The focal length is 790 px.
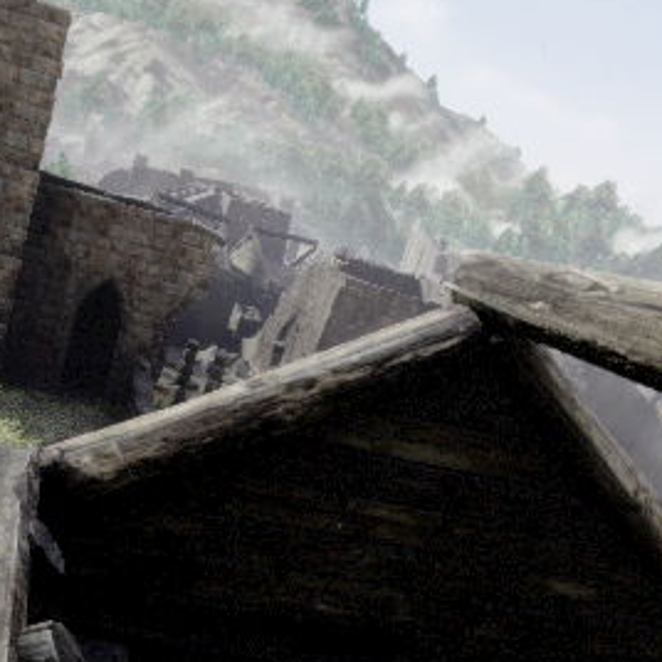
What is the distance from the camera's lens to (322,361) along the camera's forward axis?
4869 mm

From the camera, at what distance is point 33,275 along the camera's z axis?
23528 millimetres

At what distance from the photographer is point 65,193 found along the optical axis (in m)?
23.3

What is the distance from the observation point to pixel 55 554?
354 centimetres

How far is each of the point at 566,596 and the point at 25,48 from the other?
66.7ft

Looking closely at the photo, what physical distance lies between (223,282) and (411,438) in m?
45.3

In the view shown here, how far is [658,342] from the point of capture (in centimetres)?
345

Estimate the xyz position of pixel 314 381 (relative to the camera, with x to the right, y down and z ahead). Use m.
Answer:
(-0.12, 0.32, 4.78)

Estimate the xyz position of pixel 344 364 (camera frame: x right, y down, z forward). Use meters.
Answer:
(0.06, 0.22, 4.85)

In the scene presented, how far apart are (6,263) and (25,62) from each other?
5.38m

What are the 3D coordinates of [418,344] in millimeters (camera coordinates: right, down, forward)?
(504, 109, 4952)

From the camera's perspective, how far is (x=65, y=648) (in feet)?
8.92

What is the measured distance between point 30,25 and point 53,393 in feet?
34.3

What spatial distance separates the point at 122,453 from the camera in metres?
4.45

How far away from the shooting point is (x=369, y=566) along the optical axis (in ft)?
17.4

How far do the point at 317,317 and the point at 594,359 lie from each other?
3167 cm

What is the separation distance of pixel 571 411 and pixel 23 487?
137 inches

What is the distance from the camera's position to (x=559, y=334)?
166 inches
